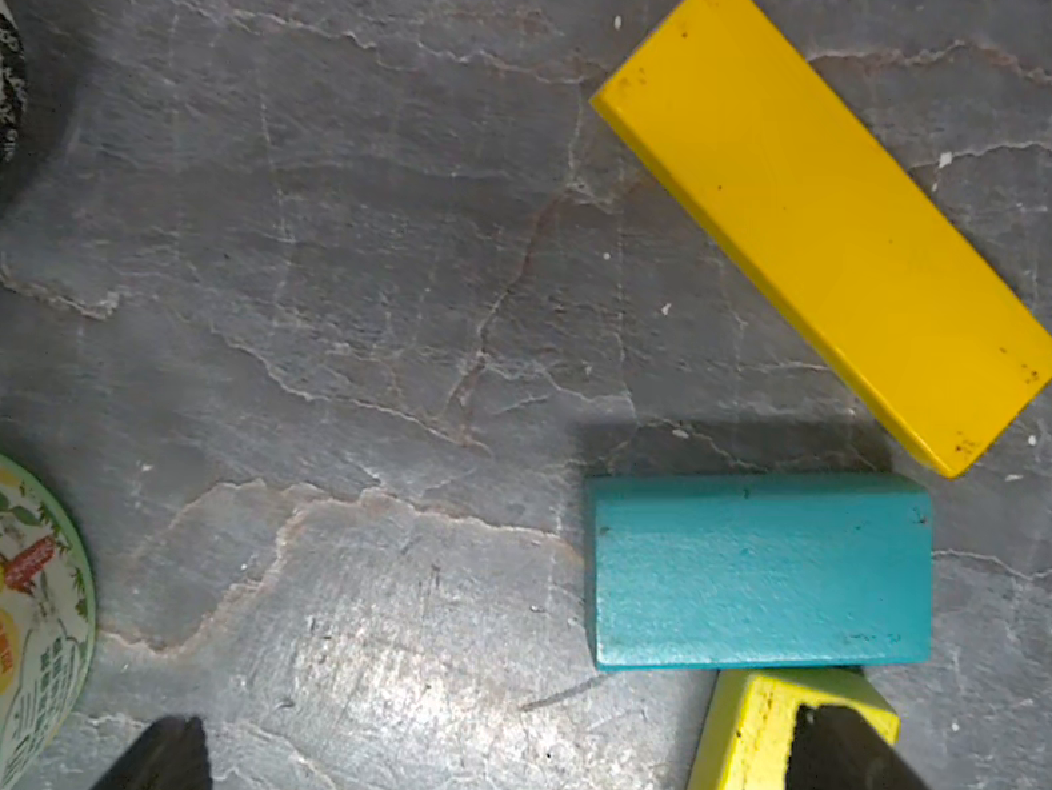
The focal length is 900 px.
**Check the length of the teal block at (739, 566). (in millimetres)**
about 60 mm

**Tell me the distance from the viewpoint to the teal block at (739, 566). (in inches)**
about 6.2 in

